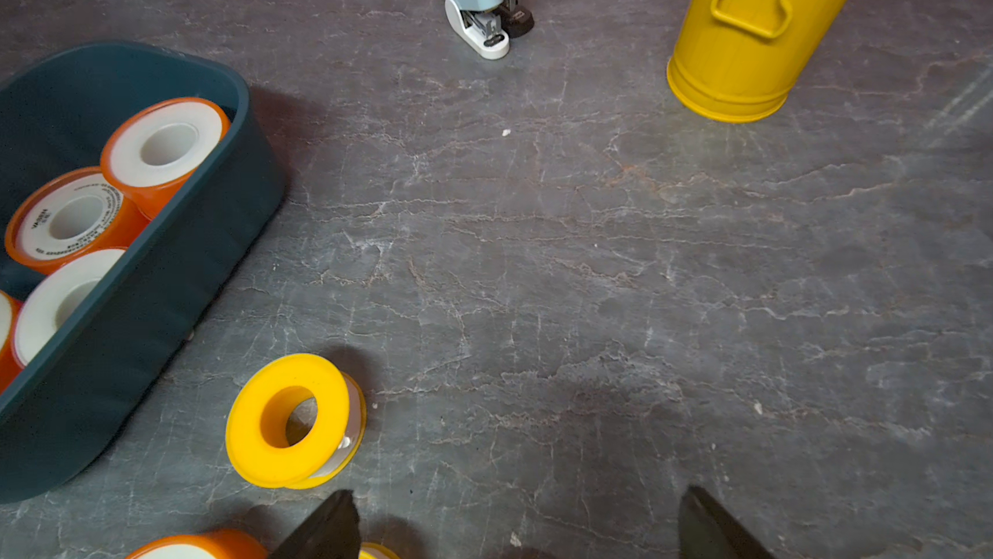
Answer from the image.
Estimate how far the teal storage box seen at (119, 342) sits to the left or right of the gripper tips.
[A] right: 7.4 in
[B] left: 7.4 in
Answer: [B] left: 7.4 in
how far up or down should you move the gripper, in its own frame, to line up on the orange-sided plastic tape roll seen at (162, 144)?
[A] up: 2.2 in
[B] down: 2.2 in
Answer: [A] up: 2.2 in
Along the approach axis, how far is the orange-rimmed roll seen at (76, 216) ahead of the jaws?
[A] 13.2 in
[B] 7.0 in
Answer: [B] 7.0 in
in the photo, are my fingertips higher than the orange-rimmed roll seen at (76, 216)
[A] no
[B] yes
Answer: [A] no
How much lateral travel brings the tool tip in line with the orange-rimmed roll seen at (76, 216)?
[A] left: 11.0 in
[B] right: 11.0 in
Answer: [A] left: 11.0 in
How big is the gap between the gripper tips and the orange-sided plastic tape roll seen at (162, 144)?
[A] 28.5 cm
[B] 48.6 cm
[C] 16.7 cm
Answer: [A] 28.5 cm
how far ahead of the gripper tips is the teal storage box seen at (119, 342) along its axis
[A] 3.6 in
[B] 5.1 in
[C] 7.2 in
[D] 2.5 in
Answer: [A] 3.6 in
